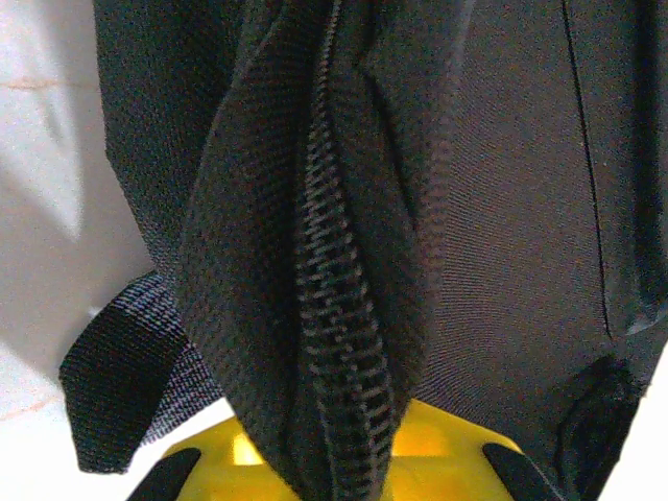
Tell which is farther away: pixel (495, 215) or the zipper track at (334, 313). Pixel (495, 215) is further away.
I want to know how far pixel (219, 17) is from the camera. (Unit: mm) Roughly 90 mm.
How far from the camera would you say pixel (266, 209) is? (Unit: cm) Its depth is about 6.6 cm.
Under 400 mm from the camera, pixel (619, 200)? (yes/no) yes
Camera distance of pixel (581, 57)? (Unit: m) I'd estimate 0.195 m.
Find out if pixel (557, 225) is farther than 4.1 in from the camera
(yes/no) yes
